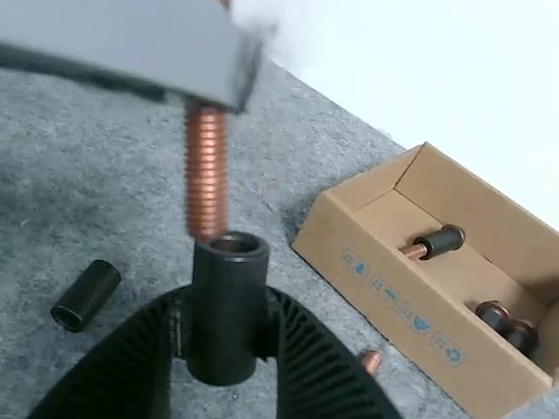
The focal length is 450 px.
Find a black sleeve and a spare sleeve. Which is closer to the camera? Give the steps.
Black sleeve: pixel (229, 277), depth ~ 10.8 cm
Spare sleeve: pixel (85, 294), depth ~ 21.7 cm
Depths: 10.8 < 21.7
Closer: black sleeve
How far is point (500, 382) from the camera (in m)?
0.229
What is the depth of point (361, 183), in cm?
31.4
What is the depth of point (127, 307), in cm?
23.4
